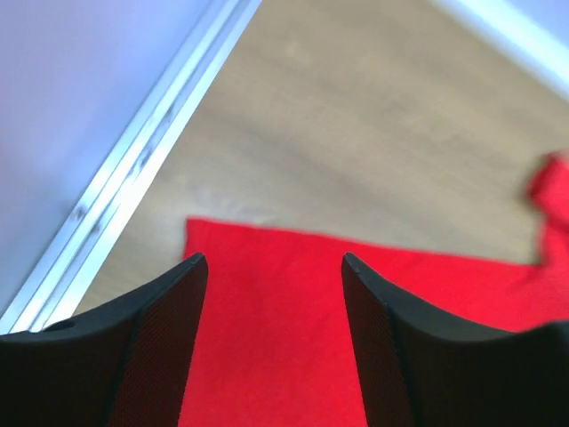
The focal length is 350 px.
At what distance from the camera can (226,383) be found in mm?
285

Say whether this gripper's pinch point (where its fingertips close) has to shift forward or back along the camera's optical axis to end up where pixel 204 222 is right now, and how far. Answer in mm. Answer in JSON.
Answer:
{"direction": "forward", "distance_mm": 149}

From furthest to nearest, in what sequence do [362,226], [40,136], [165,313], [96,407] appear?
[362,226] > [40,136] > [165,313] > [96,407]

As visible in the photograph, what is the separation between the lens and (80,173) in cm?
27.2

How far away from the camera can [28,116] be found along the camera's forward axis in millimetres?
191

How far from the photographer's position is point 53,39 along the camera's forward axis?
180 millimetres

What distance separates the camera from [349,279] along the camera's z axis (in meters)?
0.135

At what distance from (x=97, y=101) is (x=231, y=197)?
0.409 feet

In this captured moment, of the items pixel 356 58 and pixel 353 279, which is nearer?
pixel 353 279

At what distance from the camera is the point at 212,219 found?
0.302 m

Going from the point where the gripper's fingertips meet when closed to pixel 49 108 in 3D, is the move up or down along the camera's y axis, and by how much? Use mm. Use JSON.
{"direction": "up", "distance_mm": 83}

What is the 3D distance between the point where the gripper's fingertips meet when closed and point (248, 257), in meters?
0.157

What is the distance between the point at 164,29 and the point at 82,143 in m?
0.115

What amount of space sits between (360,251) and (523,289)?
0.633ft

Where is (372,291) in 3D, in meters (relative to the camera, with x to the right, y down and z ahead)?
(0.025, 0.021, 0.100)

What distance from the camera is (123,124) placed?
0.298 metres

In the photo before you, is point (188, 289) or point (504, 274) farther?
point (504, 274)

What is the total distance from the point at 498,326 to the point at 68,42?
43.2 centimetres

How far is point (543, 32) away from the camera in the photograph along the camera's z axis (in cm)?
40.4

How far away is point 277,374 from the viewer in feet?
0.971

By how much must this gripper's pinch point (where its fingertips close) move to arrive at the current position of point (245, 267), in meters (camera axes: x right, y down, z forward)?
(-0.029, 0.024, 0.152)

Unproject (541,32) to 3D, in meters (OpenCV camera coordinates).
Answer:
(0.300, -0.218, 0.405)

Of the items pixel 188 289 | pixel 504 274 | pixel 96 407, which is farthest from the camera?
pixel 504 274

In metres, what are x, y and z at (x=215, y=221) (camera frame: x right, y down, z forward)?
(-0.062, 0.004, 0.301)

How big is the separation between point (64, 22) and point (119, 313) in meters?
0.176

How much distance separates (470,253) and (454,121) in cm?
14.3

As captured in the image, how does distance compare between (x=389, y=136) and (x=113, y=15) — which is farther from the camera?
(x=389, y=136)
